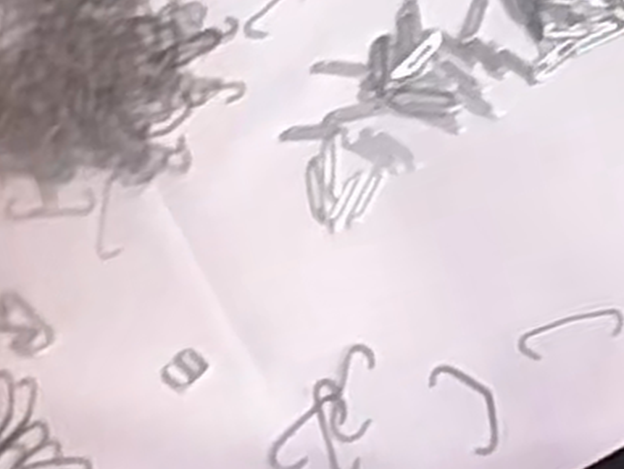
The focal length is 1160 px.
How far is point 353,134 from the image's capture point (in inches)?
22.68

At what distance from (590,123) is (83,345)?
0.27 m

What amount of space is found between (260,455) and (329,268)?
0.09 m

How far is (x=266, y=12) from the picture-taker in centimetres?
60.8

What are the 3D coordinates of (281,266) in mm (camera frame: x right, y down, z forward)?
(-14, 15, 554)

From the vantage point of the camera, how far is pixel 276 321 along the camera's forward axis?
0.54 metres

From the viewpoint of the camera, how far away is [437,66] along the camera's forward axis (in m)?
0.58

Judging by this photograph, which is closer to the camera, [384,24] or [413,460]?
[413,460]

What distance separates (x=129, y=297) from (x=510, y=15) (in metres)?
0.24

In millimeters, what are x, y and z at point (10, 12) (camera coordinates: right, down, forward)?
(-156, -116, 623)

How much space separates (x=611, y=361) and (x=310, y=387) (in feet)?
0.45

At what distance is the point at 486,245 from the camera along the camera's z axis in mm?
551

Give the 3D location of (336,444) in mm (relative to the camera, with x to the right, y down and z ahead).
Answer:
(11, 93, 515)

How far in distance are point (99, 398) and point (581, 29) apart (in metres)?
0.30

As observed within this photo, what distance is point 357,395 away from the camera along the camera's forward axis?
0.52 metres

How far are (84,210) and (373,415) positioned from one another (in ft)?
0.58

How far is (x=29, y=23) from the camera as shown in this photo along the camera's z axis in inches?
24.28

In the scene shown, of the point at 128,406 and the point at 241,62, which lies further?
the point at 241,62

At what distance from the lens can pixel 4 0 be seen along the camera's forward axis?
24.68 inches

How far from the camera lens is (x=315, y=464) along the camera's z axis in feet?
1.68
